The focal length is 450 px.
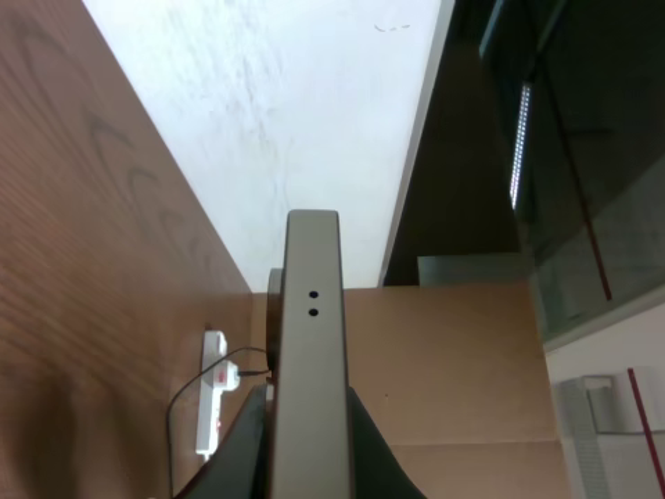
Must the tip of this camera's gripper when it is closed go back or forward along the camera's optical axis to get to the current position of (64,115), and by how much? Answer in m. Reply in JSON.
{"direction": "forward", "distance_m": 0.298}

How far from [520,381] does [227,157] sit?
0.893 metres

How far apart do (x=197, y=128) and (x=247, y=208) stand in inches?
9.64

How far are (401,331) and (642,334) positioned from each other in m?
1.497

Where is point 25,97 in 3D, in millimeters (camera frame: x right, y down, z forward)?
(-242, -119, 343)

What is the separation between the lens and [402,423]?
3.647 ft

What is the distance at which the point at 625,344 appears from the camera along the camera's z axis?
7.252ft

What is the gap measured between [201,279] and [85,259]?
1.275 ft

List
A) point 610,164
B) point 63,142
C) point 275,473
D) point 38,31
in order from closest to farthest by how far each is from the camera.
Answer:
point 275,473 → point 38,31 → point 63,142 → point 610,164

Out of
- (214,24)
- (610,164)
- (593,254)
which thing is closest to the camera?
(214,24)

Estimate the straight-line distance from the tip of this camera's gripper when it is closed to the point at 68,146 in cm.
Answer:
40.6

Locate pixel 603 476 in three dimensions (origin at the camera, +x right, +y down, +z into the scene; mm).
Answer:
(1745, 1462, 2937)

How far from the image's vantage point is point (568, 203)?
123.09 inches

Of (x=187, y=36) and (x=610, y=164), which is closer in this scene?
(x=187, y=36)

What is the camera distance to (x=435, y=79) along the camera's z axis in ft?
1.788

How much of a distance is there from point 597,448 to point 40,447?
3526 millimetres

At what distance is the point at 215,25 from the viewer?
0.460 meters

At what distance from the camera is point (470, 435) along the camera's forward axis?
1.088 m

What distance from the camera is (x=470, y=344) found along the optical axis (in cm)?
116.8

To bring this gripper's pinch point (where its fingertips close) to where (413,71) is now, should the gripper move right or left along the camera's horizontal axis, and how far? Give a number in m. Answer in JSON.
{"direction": "right", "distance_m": 0.099}

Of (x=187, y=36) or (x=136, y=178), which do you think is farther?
(x=136, y=178)

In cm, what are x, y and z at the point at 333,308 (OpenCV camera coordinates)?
(0.0, 1.2, 9.5)

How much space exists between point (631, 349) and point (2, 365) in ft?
8.746

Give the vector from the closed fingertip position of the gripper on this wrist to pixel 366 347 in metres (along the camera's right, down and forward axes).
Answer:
(0.092, 0.222, 1.093)

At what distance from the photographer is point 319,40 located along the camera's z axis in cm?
48.4

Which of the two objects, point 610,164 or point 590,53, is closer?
point 590,53

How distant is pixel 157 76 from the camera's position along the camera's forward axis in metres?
0.524
